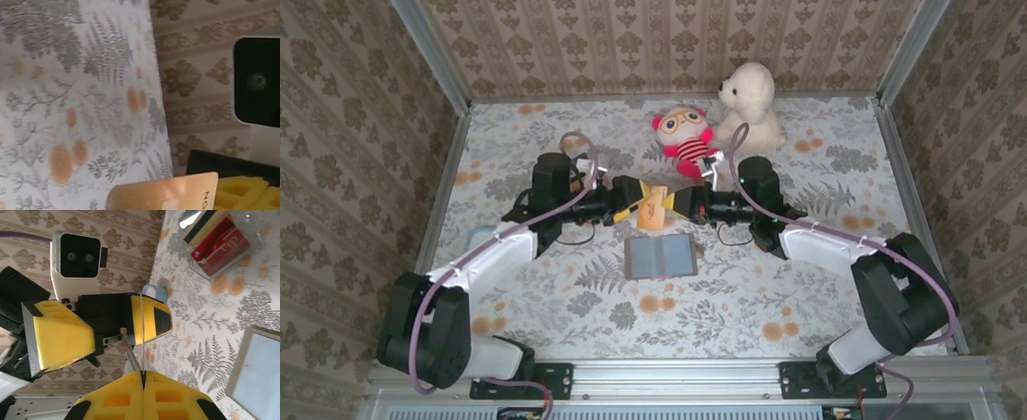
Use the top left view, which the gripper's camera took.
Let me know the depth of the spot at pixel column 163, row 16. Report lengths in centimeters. 77.9 centimeters
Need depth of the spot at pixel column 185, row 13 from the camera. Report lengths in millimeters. 762 millimeters
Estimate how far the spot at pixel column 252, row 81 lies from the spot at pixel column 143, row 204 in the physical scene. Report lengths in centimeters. 11.1 centimeters
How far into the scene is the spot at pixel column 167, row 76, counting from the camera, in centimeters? 78.1 centimeters
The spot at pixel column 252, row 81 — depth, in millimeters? 191 millimeters
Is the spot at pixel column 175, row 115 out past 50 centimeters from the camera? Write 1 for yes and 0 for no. 1
